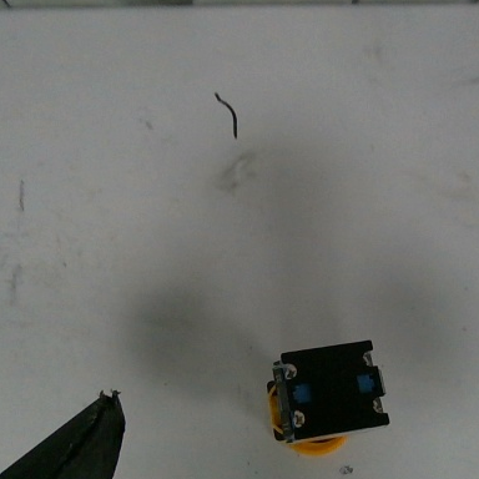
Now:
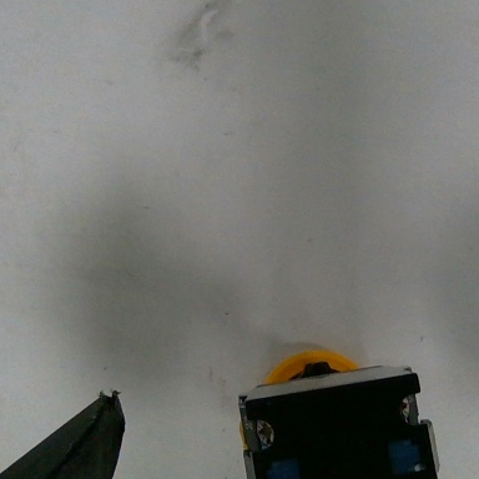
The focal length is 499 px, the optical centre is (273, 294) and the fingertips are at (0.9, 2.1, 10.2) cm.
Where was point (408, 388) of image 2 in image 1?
[367, 347]
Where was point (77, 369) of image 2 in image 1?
[145, 384]
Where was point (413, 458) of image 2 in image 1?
[370, 384]
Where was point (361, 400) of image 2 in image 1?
[342, 352]
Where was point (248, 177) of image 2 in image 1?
[265, 261]
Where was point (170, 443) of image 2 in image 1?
[208, 436]
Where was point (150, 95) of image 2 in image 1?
[202, 209]
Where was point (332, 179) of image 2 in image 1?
[319, 263]
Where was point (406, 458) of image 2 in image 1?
[366, 384]
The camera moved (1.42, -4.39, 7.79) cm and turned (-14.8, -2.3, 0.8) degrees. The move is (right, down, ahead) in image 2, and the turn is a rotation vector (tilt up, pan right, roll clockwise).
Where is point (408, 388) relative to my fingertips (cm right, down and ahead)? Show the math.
Same point in image 1: (367, 347)
Lens distortion: small
Without the rotation = (367, 347) rotated by (14.8, 2.3, -0.8) degrees = (389, 216)
Shift in y = 216 - 388 = -172 px
Pixels from centre = 216 - 294 = -78 px
Depth = (focal length * move down - pixels from centre * move ahead) / shift = (499 * (-4.39) - (-78) * 7.79) / (-172) = (-2190.61 - (-607.62)) / (-172) = -1582.99 / (-172) = 9.2 cm
Right of the camera = (x - centre x) * depth / focal length = (408 - 273) * 9.2 / 499 = 2.5 cm
Down from the camera = (y - centre y) * depth / focal length = (388 - 294) * 9.2 / 499 = 1.7 cm
From the fingertips = (right, down, depth) - fingertips = (2.5, 1.7, 9.2) - (0.9, 2.1, 10.2) = (1.6, -0.4, -1.0) cm
Would the fingertips close on that exact spot? yes
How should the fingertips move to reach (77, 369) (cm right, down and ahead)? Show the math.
Same point in image 1: (145, 384)
Lens distortion: small
Without the rotation = (145, 384) rotated by (14.8, 2.3, -0.8) degrees = (168, 255)
Shift in y = 255 - 369 = -114 px
Pixels from centre = 255 - 294 = -39 px
Depth = (focal length * move down - pixels from centre * move ahead) / shift = (499 * (-4.39) - (-39) * 7.79) / (-114) = (-2190.61 - (-303.81)) / (-114) = -1886.8 / (-114) = 16.6 cm
Right of the camera = (x - centre x) * depth / focal length = (77 - 273) * 16.6 / 499 = -6.5 cm
Down from the camera = (y - centre y) * depth / focal length = (369 - 294) * 16.6 / 499 = 2.5 cm
From the fingertips = (right, down, depth) - fingertips = (-6.5, 2.5, 16.6) - (0.9, 2.1, 10.2) = (-7.4, 0.4, 6.4) cm
Would the fingertips close on that exact spot? no
